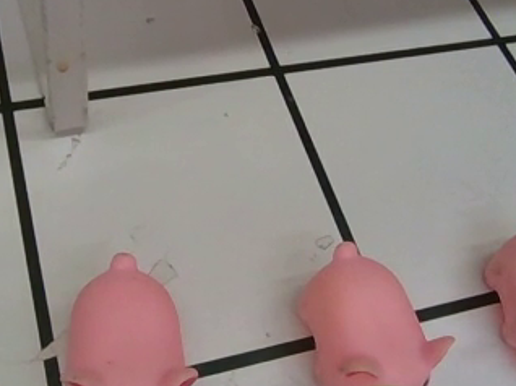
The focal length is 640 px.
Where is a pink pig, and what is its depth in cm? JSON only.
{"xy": [127, 378], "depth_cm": 15.4}
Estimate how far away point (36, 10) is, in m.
0.241
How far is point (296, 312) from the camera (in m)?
0.195
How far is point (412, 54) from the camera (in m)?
0.254
